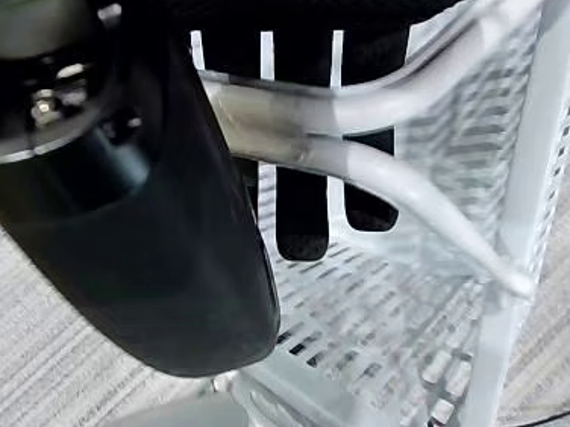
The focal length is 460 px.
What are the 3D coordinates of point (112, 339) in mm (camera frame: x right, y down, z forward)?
(-28, 20, 76)

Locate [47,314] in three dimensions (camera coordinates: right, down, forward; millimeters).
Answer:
(-326, 137, 630)

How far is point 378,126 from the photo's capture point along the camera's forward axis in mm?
97

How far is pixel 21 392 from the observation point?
62.0 centimetres

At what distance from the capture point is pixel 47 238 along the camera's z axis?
0.05 meters

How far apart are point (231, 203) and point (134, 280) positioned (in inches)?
0.68

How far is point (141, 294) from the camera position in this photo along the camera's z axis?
65 millimetres

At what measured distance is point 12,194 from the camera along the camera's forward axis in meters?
0.05

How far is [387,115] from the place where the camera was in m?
0.10

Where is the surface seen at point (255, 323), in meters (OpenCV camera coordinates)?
(-0.005, 0.020, 0.085)

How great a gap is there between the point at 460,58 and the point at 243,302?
0.260 feet

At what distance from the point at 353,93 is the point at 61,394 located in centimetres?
66.4

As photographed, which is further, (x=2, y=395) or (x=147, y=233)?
(x=2, y=395)

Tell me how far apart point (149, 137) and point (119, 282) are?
0.02 m

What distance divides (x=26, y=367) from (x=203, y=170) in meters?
0.69

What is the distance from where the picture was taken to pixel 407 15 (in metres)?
0.07

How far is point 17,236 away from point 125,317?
20mm

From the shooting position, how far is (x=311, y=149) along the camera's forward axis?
3.96 inches

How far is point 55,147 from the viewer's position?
0.05 metres
